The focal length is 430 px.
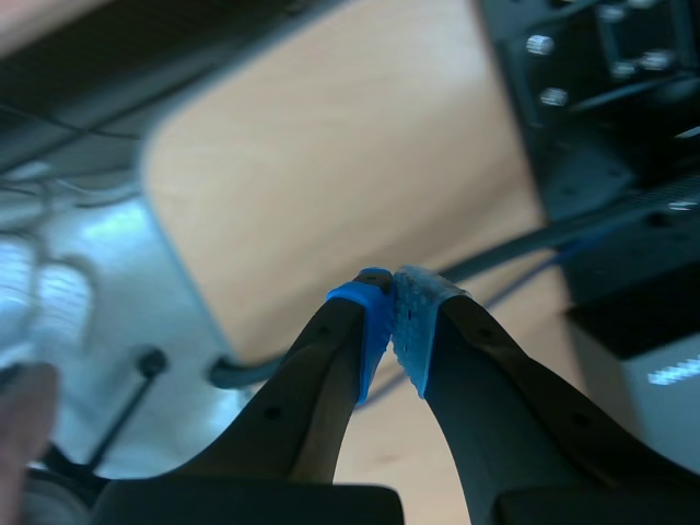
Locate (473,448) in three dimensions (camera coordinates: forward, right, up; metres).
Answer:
(0.088, 0.025, -0.037)

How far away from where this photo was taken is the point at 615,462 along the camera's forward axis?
2.30 inches

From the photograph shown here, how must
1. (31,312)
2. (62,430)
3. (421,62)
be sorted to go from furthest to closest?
1. (62,430)
2. (31,312)
3. (421,62)

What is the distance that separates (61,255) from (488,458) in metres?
1.210

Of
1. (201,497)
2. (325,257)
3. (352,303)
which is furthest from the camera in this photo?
(325,257)

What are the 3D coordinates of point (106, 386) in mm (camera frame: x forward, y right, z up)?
(1143, -661, -310)

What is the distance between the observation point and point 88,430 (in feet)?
3.873

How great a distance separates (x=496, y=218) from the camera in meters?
0.288

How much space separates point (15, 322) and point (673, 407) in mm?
1236

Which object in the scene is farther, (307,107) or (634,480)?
(307,107)

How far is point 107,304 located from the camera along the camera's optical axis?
3.544 ft

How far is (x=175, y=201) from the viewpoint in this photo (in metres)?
0.281

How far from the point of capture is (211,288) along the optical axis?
0.978 feet

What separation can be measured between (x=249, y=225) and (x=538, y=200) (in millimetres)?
193

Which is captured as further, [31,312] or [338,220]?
[31,312]

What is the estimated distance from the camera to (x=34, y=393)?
81.9 cm

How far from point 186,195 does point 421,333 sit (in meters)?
0.221

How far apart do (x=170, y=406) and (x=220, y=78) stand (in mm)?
1105

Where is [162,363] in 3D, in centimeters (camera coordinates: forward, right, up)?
(109.9, -49.0, -23.7)

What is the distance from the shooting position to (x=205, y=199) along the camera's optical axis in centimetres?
28.1

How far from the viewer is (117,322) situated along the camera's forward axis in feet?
3.589

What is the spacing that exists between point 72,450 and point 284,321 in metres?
1.251

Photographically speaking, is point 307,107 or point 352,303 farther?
point 307,107
